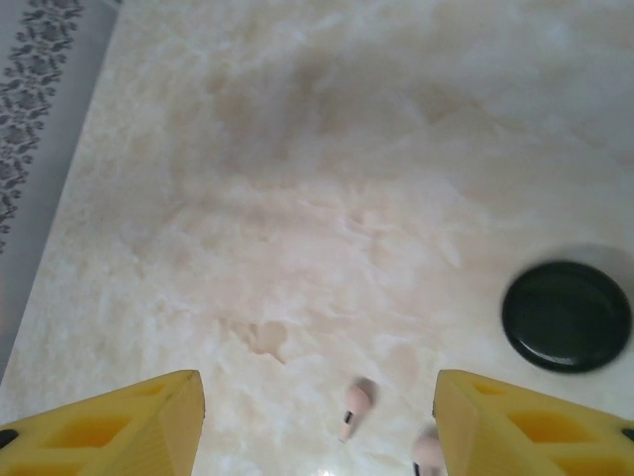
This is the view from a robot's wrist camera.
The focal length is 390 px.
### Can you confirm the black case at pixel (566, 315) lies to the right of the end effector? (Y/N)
Y

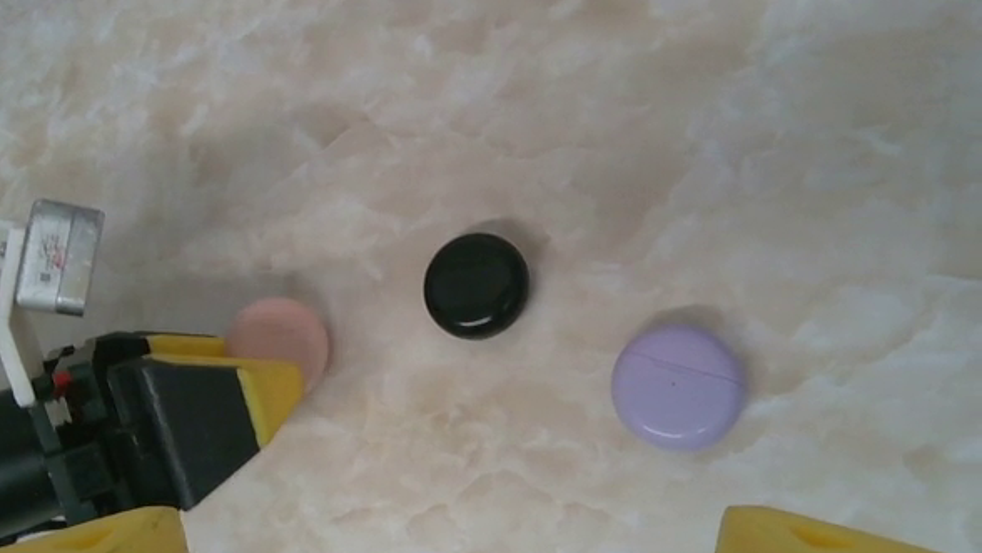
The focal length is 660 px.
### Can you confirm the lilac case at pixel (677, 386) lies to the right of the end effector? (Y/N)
Y

